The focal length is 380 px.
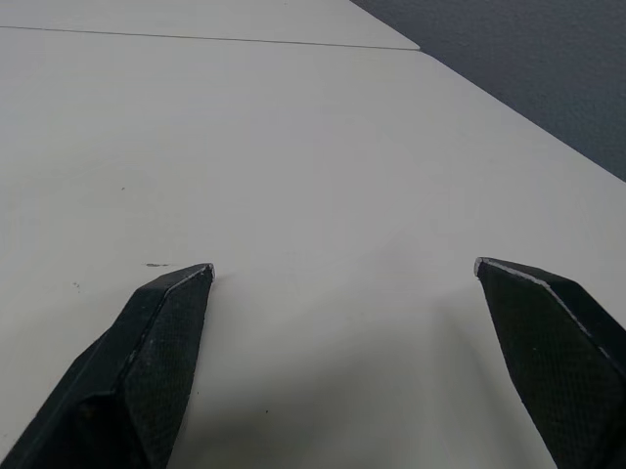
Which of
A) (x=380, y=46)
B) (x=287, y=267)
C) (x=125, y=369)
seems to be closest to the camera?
(x=125, y=369)

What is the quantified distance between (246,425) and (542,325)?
0.065 meters

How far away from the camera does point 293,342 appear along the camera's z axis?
3.98 inches

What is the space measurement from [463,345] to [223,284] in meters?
0.071

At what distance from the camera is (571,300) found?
69mm

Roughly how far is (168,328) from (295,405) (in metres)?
0.037

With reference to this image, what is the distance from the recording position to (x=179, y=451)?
0.080 meters

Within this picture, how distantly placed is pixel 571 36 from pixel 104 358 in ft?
1.684

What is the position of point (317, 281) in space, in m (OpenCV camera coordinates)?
(0.001, 0.014, 0.117)

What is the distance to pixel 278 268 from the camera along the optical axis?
11.7 cm

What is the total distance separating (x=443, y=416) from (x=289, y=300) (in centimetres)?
5.0

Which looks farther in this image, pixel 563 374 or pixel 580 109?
pixel 580 109

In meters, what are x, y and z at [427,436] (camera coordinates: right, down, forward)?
(0.027, 0.047, 0.090)

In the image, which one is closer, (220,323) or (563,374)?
(563,374)

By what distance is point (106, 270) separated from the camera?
105 millimetres

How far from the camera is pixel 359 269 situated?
0.123 metres

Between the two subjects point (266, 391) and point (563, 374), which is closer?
point (563, 374)

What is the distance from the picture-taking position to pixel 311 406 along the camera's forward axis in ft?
0.296

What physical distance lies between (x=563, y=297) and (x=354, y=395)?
5.2cm

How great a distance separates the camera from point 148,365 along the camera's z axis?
0.064 metres

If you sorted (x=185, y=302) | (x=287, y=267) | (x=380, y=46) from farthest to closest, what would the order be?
(x=380, y=46) > (x=287, y=267) > (x=185, y=302)

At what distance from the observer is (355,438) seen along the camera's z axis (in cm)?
8.7

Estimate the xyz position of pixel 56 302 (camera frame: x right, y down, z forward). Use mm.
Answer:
(-66, 17, 96)
